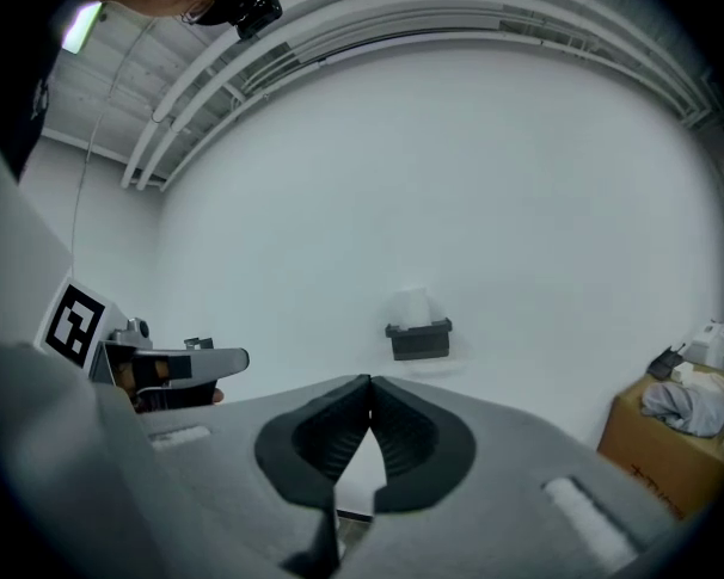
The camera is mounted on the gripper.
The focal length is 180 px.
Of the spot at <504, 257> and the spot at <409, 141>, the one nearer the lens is the spot at <504, 257>.
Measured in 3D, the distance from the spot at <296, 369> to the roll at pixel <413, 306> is 0.499 m.
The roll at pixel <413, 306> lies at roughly 0.530 m from the camera.
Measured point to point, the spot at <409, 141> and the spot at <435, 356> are 0.749 m apart.
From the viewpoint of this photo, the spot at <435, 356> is 0.466 m away.
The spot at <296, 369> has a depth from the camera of 0.647 m.
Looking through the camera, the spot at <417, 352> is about 0.478 m away.
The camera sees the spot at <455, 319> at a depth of 0.493 m.
